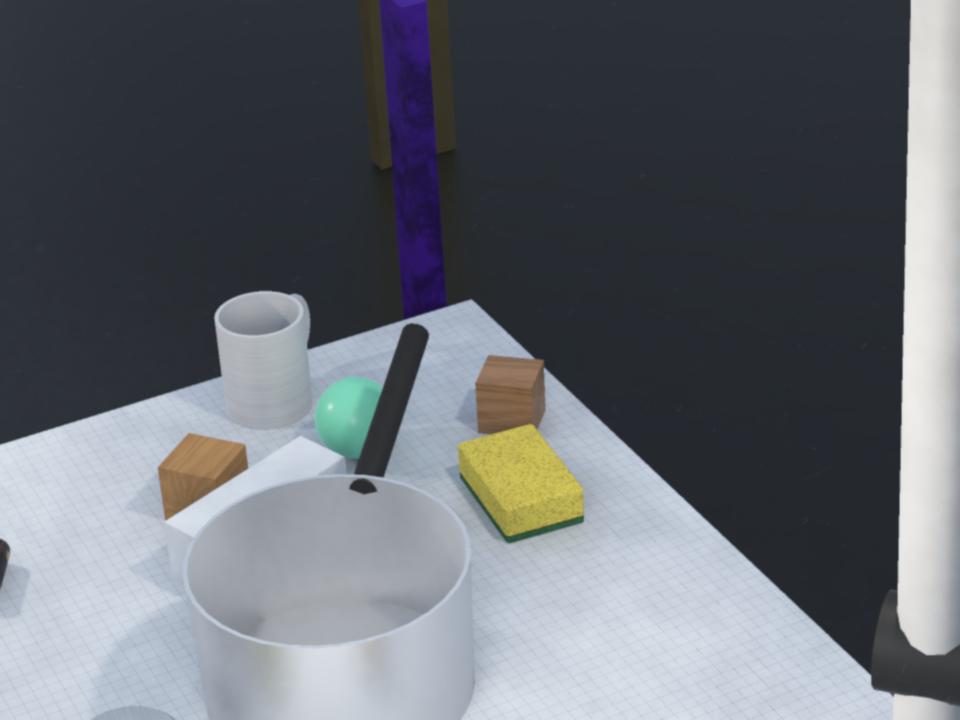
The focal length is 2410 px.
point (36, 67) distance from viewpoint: 4.46 metres
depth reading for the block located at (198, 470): 1.88 metres
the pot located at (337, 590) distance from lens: 1.80 metres
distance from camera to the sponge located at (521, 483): 1.87 metres
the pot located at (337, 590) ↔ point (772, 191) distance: 2.23 metres
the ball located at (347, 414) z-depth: 1.93 metres
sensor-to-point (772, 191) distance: 3.91 metres
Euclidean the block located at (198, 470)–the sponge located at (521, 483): 0.25 metres
